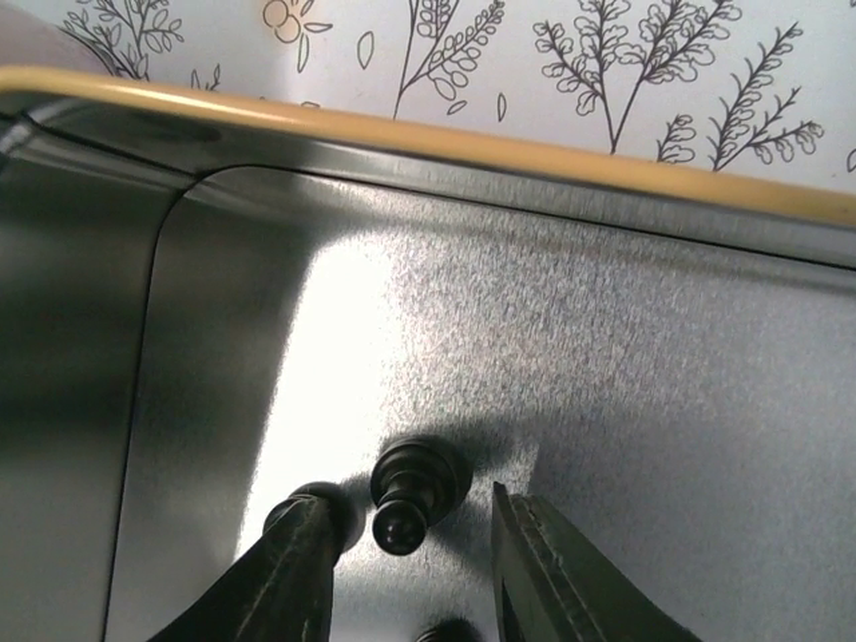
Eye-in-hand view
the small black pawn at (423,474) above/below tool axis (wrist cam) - 0.005 meters up.
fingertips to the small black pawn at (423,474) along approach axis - 0.009 meters.
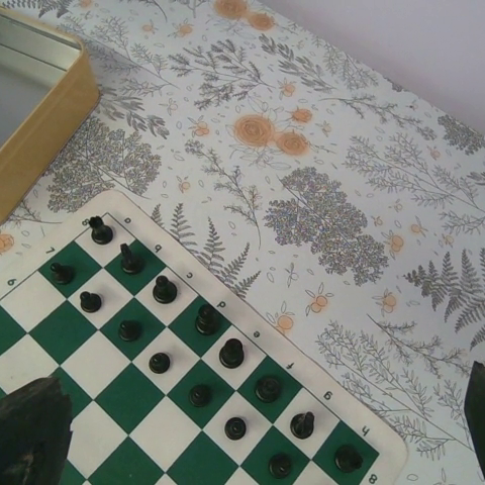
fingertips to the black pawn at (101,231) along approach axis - 0.257 meters.
